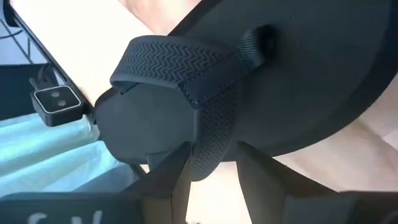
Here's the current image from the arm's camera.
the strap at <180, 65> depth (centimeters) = 11.2
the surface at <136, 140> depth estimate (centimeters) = 20.3
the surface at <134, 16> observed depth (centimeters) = 18.6
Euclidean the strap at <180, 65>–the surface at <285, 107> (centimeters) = 6.4
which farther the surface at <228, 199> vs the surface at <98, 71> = surface at <98, 71>
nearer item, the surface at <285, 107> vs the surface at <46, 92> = surface at <285, 107>
